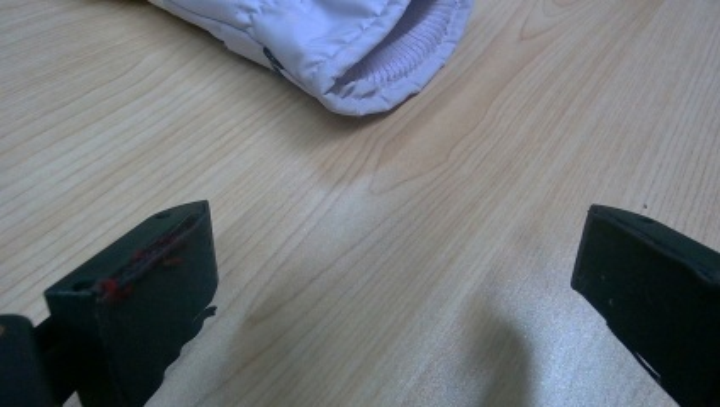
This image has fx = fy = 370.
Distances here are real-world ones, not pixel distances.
how far apart the spot at (107,212) and the spot at (338,66)

9.4 cm

Which of the spot at (438,134) or the spot at (364,350) is the shorter distance from the camera?

the spot at (364,350)

Looking at this photo, is the spot at (338,66) farther from the camera than the spot at (671,22)?

no

Quick check: how far is the spot at (364,350) from the spot at (671,22)?

24.8 cm

Can you tell how far the spot at (107,212) is from the camera?

12.6 cm

distance camera the spot at (177,89)

16.2 cm

What's the range from the camera to the spot at (376,297)?

11.2 cm

